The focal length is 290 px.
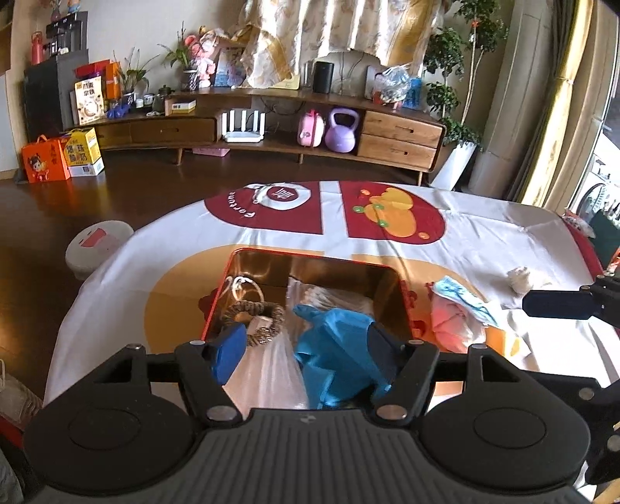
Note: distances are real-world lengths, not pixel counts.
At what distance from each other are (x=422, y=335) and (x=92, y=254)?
95.3cm

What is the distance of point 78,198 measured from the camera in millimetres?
1322

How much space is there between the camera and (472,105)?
4.989ft

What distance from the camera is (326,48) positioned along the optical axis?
1.374 metres

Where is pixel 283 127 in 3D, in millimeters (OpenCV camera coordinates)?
(-158, -872, 1794)

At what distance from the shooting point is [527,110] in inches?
49.63

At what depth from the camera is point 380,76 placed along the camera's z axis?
1.508 metres

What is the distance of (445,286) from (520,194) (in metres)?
1.782

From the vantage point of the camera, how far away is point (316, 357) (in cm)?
24.8

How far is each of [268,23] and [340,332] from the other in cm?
173.4

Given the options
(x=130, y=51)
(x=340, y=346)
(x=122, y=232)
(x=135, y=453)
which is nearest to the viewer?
(x=135, y=453)

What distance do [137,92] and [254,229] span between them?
1945 mm

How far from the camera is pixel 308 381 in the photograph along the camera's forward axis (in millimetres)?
232

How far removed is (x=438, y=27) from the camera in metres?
1.228

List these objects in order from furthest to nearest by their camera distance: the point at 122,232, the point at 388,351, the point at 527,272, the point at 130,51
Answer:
the point at 130,51 > the point at 122,232 > the point at 527,272 > the point at 388,351

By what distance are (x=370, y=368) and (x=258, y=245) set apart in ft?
0.807

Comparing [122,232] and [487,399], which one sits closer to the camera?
[487,399]

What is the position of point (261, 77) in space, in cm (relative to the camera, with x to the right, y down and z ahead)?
(-28.3, -111.5, 152.9)

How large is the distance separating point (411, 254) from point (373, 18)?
5.382 feet

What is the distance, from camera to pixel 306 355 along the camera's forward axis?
0.254m

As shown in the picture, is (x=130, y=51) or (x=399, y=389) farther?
(x=130, y=51)

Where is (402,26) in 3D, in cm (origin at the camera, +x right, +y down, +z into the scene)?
(58.7, -143.8, 129.7)

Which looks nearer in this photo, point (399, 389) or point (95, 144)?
point (399, 389)
